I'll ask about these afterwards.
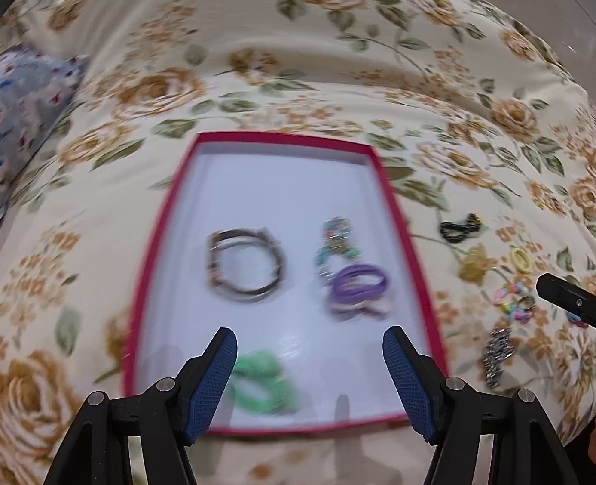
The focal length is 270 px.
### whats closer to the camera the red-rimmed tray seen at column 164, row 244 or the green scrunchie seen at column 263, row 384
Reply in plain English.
The green scrunchie, I think.

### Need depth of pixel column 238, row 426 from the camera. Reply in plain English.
Approximately 13.5cm.

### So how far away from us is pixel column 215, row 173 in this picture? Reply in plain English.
Roughly 27.5cm.

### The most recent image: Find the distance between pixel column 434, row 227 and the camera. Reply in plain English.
Around 27.4cm.

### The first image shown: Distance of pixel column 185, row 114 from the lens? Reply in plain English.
Pixel column 185, row 114 sits about 38.6cm away.

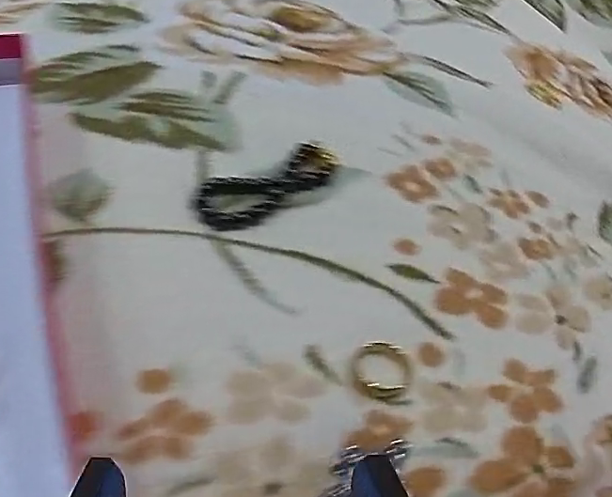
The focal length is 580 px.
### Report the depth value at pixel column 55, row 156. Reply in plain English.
About 25.4cm from the camera.

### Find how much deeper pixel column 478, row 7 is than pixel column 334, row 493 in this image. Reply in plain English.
Pixel column 478, row 7 is 35.2cm farther back.

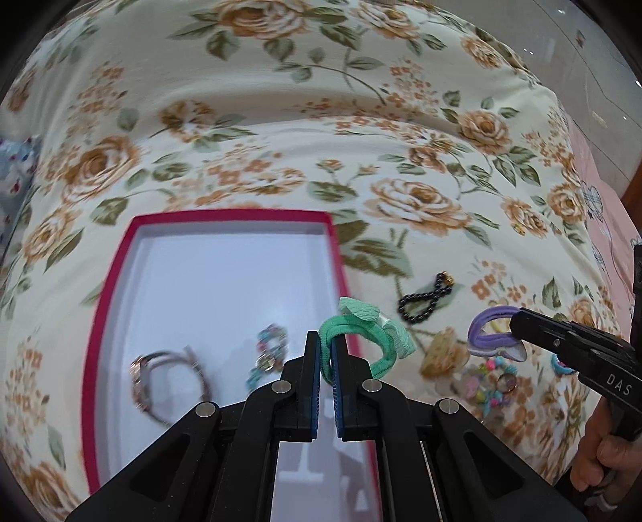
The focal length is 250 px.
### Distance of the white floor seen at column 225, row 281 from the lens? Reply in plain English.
The camera is 20.7cm from the white floor seen at column 225, row 281.

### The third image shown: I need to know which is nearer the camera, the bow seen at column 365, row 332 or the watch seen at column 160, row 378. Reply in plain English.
Going with the bow.

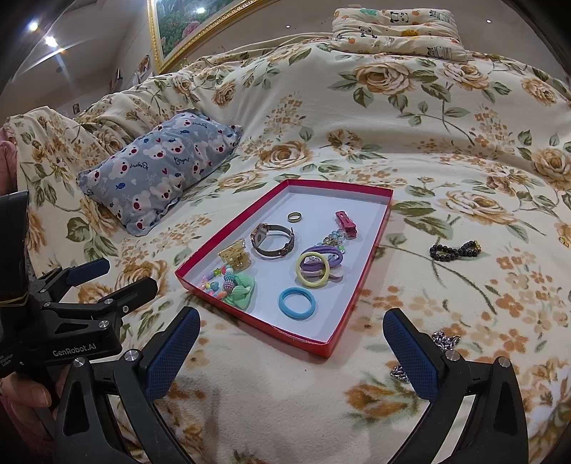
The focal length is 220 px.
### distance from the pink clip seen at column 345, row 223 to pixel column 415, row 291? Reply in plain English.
approx 14.0cm

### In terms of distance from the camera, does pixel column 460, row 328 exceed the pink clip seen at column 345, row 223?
No

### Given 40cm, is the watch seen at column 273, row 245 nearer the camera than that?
Yes

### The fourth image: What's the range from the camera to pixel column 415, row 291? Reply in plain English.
Somewhere near 19.5cm.

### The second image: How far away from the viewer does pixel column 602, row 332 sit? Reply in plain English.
I'd estimate 26.4cm.

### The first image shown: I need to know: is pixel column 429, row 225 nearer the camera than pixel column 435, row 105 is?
Yes

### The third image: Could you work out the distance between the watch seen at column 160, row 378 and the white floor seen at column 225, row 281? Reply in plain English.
About 10.2cm.

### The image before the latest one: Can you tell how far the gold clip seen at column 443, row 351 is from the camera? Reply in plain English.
The camera is 17.5cm from the gold clip seen at column 443, row 351.

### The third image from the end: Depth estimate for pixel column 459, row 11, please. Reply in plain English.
About 50.4cm.

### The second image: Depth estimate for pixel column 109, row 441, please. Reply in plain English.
Close to 16.8cm.

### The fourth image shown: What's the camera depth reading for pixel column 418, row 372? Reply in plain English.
That's 6.7cm.

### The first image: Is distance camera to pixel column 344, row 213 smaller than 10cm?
No

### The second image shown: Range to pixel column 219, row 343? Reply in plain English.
Somewhere near 20.4cm.

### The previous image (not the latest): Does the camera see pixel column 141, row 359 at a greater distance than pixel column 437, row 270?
No

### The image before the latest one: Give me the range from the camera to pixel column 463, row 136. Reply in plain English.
About 46.9cm.

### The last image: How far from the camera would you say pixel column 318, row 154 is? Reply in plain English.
It's roughly 59.2cm from the lens.

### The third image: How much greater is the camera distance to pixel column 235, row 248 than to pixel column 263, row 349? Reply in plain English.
I'd say 5.1cm.

